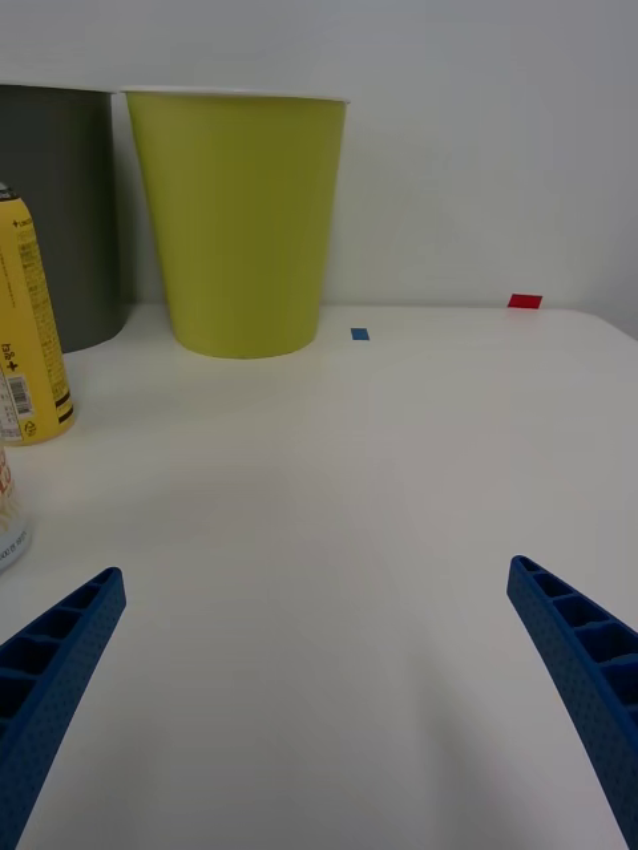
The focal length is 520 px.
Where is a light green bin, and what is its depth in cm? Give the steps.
Position in the image: (239, 210)
Opposite edges: (217, 355), (235, 94)
Size in the image = sqrt((235 - 217)^2 + (355 - 94)^2) = 262 px
Real size ≈ 22.6 cm
Depth = focal length * real size / size in the image = 520 * 22.6 / 262 = 44.9 cm
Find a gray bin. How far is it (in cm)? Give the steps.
Position in the image: (60, 154)
Opposite edges: (52, 87), (68, 351)
Size in the image = sqrt((68 - 52)^2 + (351 - 87)^2) = 264 px
Real size ≈ 22.6 cm
Depth = focal length * real size / size in the image = 520 * 22.6 / 264 = 44.5 cm
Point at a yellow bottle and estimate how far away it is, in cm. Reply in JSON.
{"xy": [33, 388], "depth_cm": 35.8}
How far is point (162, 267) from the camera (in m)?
0.513
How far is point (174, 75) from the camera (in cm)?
53.5
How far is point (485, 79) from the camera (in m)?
0.555
